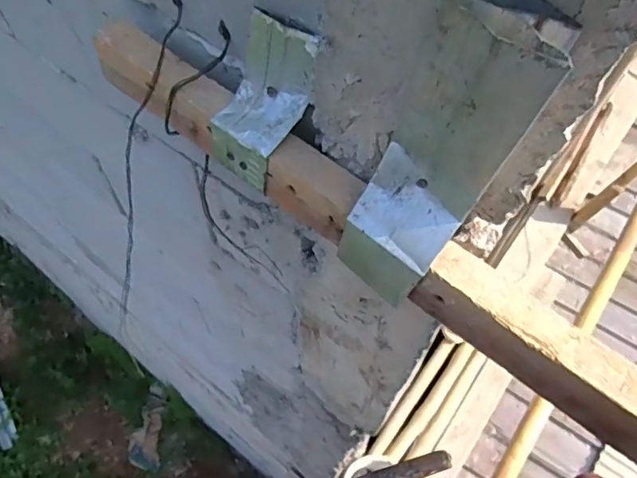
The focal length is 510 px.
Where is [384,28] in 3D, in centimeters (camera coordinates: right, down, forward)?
(3.7, -12.0, 29.3)

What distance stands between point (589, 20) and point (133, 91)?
37.5 centimetres

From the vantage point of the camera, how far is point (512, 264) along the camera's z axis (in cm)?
263.0

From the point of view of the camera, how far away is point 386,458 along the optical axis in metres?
1.980

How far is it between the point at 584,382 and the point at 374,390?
1.445 ft

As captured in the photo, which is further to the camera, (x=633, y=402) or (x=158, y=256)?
(x=158, y=256)

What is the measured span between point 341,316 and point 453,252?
10.67 inches

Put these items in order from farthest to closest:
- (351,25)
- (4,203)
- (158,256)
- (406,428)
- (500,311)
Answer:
(4,203)
(406,428)
(158,256)
(500,311)
(351,25)

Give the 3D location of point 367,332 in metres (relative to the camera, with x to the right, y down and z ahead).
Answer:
(0.058, 0.110, 0.606)

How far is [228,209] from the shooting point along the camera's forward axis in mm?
650

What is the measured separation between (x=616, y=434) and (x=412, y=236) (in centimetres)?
19.0

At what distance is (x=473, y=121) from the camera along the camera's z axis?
0.268 metres

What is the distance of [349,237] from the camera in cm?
38.5

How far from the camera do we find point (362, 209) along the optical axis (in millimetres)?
368

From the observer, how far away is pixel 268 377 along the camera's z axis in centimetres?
125.9

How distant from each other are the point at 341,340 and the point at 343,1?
0.472 m

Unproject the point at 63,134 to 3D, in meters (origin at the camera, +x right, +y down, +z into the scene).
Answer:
(-0.471, -0.193, 0.946)

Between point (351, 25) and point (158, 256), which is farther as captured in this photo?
point (158, 256)

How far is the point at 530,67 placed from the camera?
0.724ft

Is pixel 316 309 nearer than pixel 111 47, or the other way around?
pixel 111 47

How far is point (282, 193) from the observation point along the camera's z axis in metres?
0.415

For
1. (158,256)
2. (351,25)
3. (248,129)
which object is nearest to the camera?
(351,25)

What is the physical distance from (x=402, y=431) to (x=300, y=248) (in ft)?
5.553
